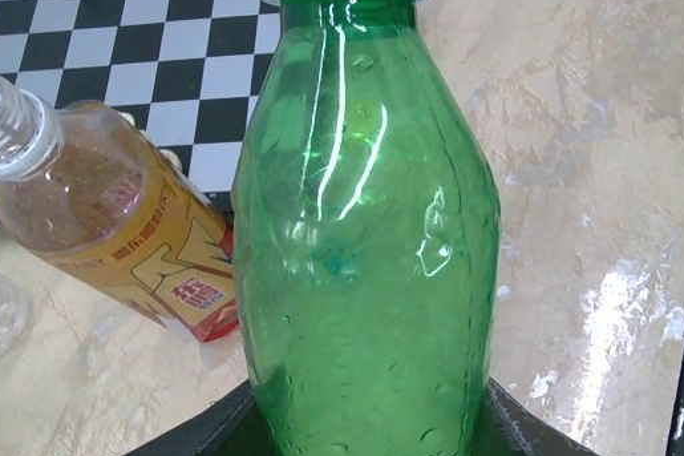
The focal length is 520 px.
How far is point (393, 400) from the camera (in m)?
0.095
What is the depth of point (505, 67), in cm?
36.3
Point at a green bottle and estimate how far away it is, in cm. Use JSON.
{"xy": [365, 194], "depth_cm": 8.5}
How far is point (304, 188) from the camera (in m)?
0.084
